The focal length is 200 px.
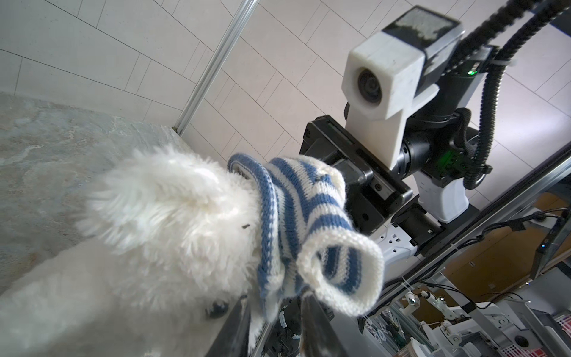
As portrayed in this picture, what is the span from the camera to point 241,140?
0.82m

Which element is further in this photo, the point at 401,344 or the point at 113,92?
the point at 401,344

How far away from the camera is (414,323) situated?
1.08m

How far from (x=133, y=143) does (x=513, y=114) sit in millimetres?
1093

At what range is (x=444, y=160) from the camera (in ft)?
0.74

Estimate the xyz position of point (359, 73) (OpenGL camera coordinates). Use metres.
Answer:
(0.046, 0.059, -0.108)

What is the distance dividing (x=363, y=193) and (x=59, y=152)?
57.8cm

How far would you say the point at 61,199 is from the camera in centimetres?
34.7

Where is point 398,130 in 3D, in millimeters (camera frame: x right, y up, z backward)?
(79, 36, -127)

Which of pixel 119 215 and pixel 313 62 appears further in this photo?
pixel 313 62

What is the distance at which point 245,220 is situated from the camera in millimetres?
96

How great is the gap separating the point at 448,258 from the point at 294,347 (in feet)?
1.72

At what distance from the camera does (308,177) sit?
0.350ft

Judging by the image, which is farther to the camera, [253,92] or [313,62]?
[253,92]

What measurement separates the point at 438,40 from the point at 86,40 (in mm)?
720

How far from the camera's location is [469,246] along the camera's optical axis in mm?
578

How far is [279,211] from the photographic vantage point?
0.10 meters
